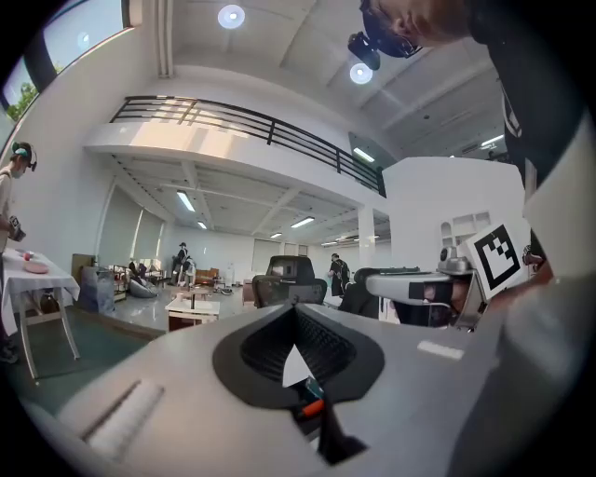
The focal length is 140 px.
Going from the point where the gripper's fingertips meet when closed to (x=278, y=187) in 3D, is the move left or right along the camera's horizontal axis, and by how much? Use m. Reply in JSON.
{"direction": "left", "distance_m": 0.316}

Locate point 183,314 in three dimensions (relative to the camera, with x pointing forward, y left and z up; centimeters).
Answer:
(122.9, 124.4, -91.4)

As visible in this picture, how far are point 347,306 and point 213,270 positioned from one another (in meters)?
5.685

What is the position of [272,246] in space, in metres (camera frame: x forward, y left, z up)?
(6.317, 0.963, -0.558)

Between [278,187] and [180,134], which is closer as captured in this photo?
[180,134]

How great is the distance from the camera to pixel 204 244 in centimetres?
528.3

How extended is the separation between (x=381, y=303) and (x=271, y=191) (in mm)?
2970

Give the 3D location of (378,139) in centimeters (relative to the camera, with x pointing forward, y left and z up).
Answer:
(384.6, -290.9, 325.4)

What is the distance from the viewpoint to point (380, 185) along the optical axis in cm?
344.6

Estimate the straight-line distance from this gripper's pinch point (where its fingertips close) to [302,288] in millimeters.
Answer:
873

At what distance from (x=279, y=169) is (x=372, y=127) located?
4.409m

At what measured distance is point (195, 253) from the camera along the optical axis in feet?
16.664

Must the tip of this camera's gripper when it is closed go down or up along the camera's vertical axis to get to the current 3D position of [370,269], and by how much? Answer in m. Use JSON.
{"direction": "down", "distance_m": 0.263}

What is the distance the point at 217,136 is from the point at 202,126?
620mm

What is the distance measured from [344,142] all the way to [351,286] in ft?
12.666

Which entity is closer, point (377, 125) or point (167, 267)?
point (377, 125)

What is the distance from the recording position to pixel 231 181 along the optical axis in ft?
8.766

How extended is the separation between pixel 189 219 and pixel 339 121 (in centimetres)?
653.5

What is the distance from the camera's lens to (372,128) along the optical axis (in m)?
3.789

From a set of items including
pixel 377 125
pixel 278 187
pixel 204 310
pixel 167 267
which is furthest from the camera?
pixel 167 267

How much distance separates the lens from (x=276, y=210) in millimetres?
3887

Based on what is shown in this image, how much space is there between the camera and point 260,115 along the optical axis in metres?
2.158

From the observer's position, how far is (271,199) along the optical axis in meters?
3.494

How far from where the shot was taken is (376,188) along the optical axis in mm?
3451

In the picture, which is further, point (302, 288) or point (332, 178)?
point (332, 178)

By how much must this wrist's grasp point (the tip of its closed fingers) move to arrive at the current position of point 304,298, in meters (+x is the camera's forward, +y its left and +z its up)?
(0.824, -0.065, -0.400)

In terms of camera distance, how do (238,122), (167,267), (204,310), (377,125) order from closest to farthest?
1. (204,310)
2. (238,122)
3. (377,125)
4. (167,267)
